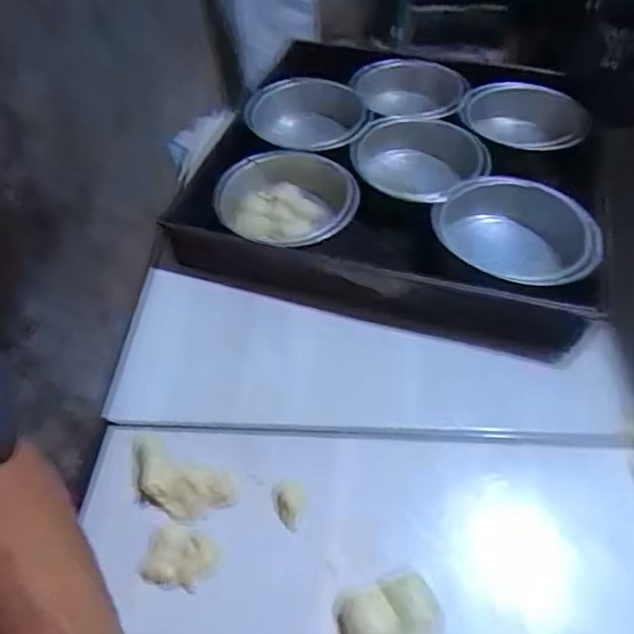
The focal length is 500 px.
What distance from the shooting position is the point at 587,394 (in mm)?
471

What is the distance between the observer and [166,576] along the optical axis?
38.0 centimetres

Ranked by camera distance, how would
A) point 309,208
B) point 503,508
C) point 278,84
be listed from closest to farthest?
point 503,508 → point 309,208 → point 278,84

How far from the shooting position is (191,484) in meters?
0.411

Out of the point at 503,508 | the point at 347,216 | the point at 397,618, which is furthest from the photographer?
the point at 347,216

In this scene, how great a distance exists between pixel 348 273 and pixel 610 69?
4.111 feet

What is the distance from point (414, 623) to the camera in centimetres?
34.2

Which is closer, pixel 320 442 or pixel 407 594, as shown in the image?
pixel 407 594

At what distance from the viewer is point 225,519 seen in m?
0.418

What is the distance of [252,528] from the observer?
0.413 m

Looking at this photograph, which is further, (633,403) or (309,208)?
(309,208)

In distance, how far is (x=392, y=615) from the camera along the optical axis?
347 mm

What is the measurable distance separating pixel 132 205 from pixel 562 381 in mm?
1090

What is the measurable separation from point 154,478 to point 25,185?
2.199 feet

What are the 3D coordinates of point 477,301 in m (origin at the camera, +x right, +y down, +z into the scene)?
(0.155, -0.015, 0.482)

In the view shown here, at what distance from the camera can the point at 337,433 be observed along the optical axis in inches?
17.88

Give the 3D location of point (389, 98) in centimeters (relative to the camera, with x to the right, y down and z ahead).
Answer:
(11.7, -35.3, 80.3)

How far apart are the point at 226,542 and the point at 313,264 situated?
0.892 feet

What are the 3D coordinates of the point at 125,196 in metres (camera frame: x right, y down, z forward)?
(-0.476, -0.300, 1.244)

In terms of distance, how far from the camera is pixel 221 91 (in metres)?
2.135

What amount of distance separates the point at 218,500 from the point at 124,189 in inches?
40.73

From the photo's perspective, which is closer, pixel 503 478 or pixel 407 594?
pixel 407 594

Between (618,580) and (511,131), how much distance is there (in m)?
0.610
